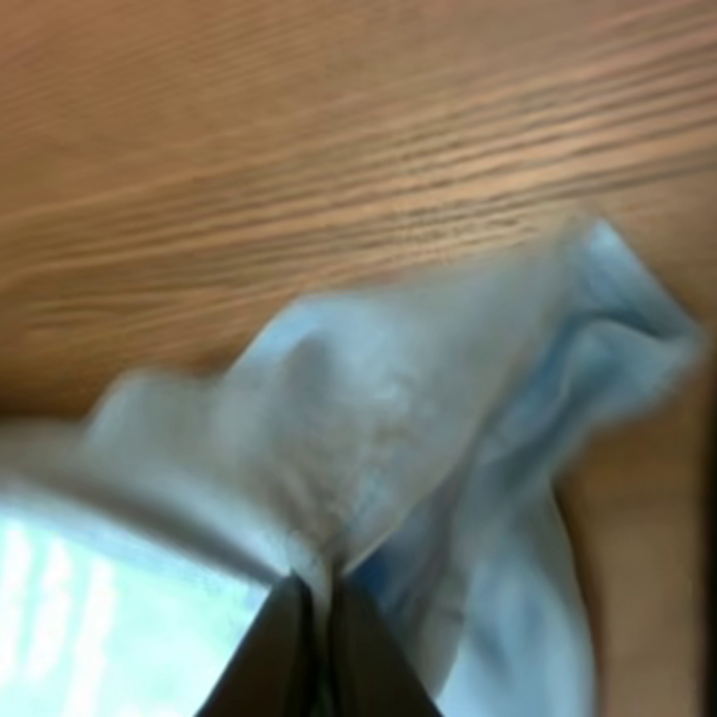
Where does the cloth at (396, 407) sit, left or right, with respect to the gripper?
=> right
How far forward, along the gripper's axis, is the cloth at (396, 407) from the tips of the jaws?
=> 0.111 meters
